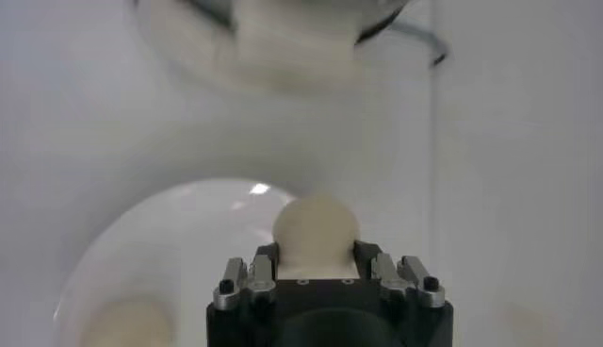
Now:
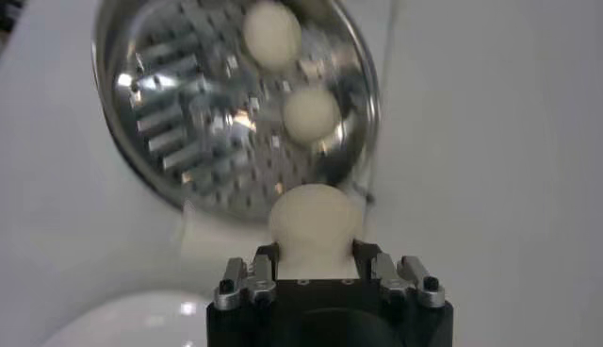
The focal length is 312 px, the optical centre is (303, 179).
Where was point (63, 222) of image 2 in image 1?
[78, 113]
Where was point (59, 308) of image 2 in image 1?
[101, 217]
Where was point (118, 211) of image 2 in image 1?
[142, 96]
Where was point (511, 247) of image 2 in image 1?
out of view
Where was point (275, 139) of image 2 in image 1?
out of view
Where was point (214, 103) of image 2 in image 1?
out of view
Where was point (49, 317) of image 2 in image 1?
[91, 227]
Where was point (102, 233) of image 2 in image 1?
[128, 124]
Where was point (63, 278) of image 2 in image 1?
[96, 181]
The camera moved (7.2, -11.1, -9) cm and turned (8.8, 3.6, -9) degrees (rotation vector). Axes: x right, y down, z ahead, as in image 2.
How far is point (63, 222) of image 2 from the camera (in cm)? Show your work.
In image 1: (78, 113)
Lens distortion: small
With the camera's turn undone = (78, 113) rotated by (-8.8, -3.6, 9) degrees = (64, 124)
Disparity in y = 124 - 222 = -98 px
Pixels from centre = 124 - 179 = -55 px
Depth = (focal length * move down - pixels from centre * move ahead) / disparity = (312 * (-11.1) - (-55) * (-9)) / (-98) = (-3463.2 - 495) / (-98) = -3958.2 / (-98) = 40.4 cm
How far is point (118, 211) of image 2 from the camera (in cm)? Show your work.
In image 1: (142, 96)
Lens distortion: small
With the camera's turn undone = (142, 96) rotated by (-8.8, -3.6, 9) degrees = (134, 118)
Disparity in y = 118 - 211 = -93 px
Pixels from centre = 118 - 179 = -61 px
Depth = (focal length * move down - pixels from centre * move ahead) / disparity = (312 * (-11.1) - (-61) * (-9)) / (-93) = (-3463.2 - 549) / (-93) = -4012.2 / (-93) = 43.1 cm
